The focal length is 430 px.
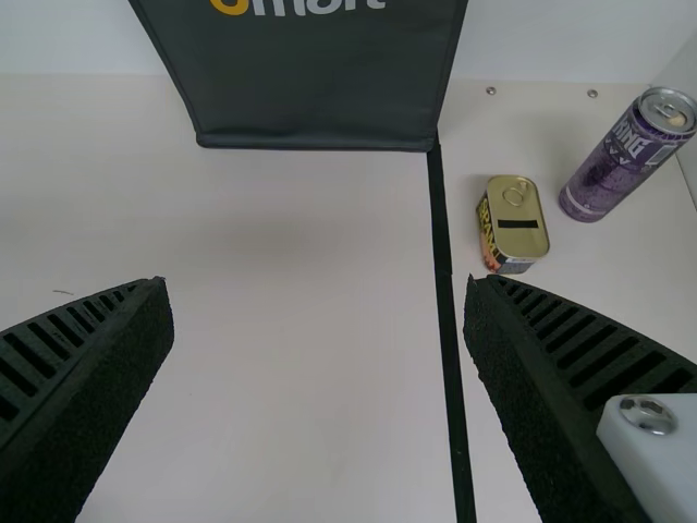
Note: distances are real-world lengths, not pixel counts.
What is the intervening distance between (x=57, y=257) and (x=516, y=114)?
0.590 m

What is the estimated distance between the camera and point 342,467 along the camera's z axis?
0.389m

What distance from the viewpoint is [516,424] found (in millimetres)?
83

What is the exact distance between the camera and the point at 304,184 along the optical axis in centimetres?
51.6

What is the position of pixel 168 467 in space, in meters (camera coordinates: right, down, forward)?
(-0.165, 0.188, 0.386)

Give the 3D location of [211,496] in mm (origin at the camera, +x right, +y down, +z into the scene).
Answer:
(-122, 209, 377)

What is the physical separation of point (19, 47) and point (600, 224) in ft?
2.508

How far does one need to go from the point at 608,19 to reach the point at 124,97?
24.55 inches

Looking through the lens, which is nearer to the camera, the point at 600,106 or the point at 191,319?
the point at 191,319

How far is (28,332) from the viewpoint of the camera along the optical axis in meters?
0.083

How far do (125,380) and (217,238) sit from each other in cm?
41.2

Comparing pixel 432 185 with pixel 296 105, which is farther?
pixel 432 185

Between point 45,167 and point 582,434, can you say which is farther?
point 45,167

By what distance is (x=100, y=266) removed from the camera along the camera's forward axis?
46.8 centimetres

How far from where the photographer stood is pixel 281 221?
49.5 centimetres

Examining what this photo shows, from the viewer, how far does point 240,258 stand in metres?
0.474

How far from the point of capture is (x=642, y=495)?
0.179ft

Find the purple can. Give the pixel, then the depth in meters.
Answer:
(628, 159), 0.399 meters
